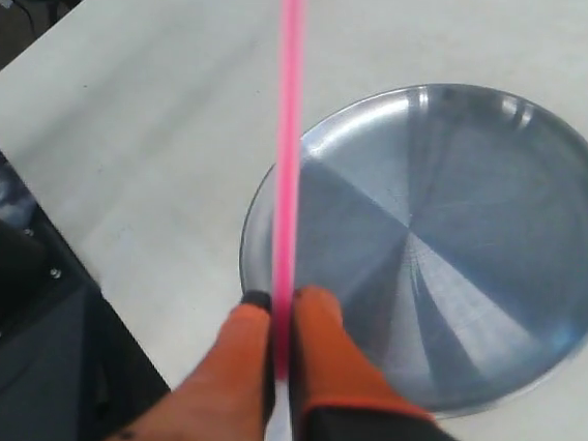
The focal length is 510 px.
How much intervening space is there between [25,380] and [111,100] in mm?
337

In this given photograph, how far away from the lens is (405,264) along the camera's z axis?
1.202ft

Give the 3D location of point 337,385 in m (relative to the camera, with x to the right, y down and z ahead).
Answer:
(0.007, 0.025, 0.079)

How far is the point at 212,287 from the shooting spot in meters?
0.42

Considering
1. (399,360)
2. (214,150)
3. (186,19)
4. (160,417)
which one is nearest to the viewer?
(160,417)

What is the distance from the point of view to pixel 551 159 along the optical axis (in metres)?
0.36

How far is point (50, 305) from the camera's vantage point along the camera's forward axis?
463mm

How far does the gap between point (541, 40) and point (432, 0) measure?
12.1cm

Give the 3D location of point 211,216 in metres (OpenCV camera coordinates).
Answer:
(-0.074, -0.003, 0.460)

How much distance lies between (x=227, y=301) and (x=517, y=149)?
0.25 m

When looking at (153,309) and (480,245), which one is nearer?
(480,245)

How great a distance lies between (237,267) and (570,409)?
0.24 metres

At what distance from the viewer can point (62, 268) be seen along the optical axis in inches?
18.74

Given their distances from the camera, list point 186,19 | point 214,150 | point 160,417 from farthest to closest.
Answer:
point 186,19 → point 214,150 → point 160,417

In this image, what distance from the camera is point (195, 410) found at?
0.07 metres

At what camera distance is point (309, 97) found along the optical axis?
49.1 centimetres

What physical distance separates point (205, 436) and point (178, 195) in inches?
17.40

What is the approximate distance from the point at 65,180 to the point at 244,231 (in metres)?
0.27

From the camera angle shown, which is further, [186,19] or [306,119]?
[186,19]

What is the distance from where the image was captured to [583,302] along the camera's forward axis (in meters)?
0.31

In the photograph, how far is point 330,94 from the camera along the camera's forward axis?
0.48 metres

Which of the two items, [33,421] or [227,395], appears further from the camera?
[33,421]

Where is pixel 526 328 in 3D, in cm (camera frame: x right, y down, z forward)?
(14.0, 6.5, 31.6)
